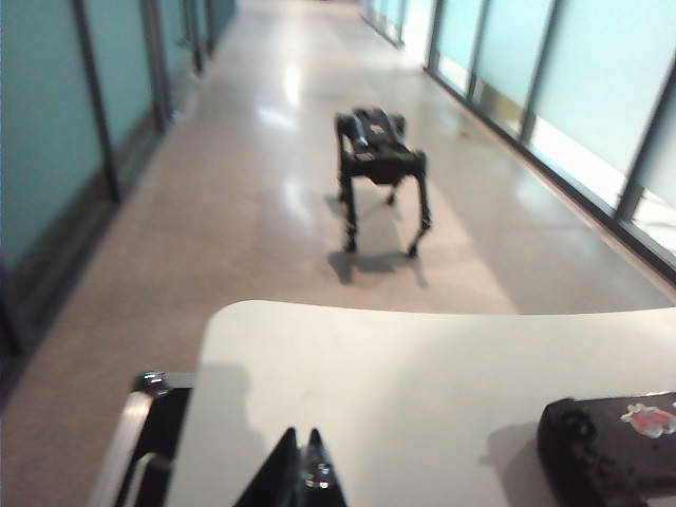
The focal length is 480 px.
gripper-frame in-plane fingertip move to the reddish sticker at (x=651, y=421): 27.0 centimeters to the right, 24.8 centimeters down
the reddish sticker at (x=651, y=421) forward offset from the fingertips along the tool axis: 23.2 centimeters
